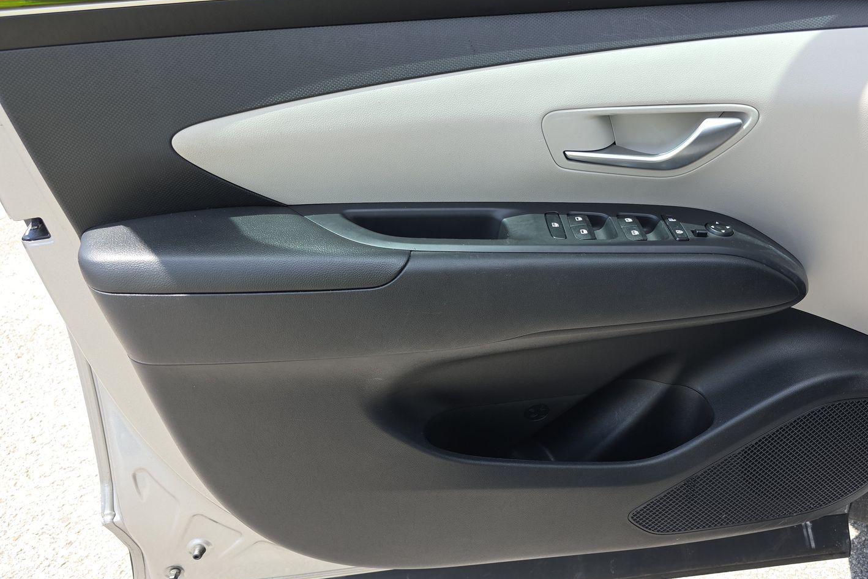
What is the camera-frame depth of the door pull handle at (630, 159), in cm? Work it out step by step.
Opposite edges: (567, 159), (743, 119)
Real size parallel to the image plane ≈ 16.1 cm
Size in pixels = sqrt((743 - 567)^2 + (159 - 119)^2) = 180 px
Focal length ≈ 650 px
Depth = focal length * real size / size in pixels = 650 * 16.1 / 180 = 58.1 cm
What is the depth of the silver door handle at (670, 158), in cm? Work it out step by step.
Opposite edges: (566, 159), (743, 118)
Real size parallel to the image plane ≈ 16.1 cm
Size in pixels = sqrt((743 - 566)^2 + (159 - 118)^2) = 182 px
Depth = focal length * real size / size in pixels = 650 * 16.1 / 182 = 57.5 cm
